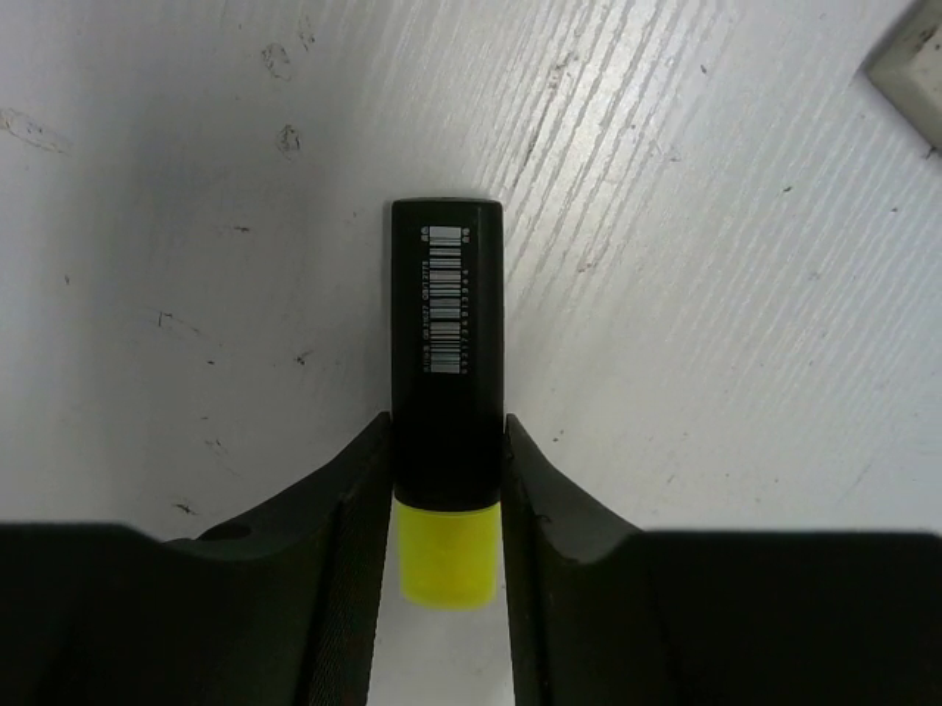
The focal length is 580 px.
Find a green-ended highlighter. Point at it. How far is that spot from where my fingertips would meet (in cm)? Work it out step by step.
Where the fingertips would meet: pixel (446, 426), depth ≈ 14.9 cm
Green-ended highlighter: pixel (446, 239), depth ≈ 12.4 cm
Forward = object depth - fingertip depth = 12.4 - 14.9 = -2.5 cm
Right of the fingertips ≈ 0.1 cm
Down from the fingertips ≈ -4.3 cm
Total distance = √(forward² + right² + down²) = √((-2.5)² + 0.1² + (-4.3)²) = 5.0 cm
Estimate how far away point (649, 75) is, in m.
0.122
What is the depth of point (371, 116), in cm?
12.1
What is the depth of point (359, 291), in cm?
13.5
